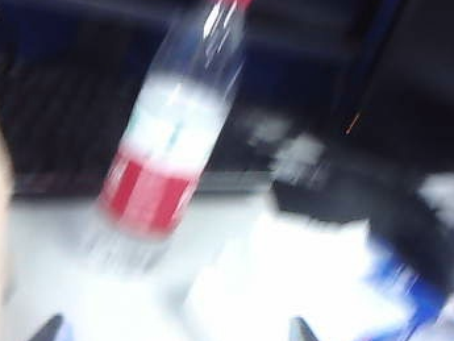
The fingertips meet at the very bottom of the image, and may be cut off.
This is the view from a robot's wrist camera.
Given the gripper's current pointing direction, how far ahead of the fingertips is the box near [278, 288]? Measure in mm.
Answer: The box near [278, 288]: 211 millimetres.
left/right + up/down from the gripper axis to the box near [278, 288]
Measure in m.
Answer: It's 0.034 metres to the right and 0.224 metres down in the gripper's frame.
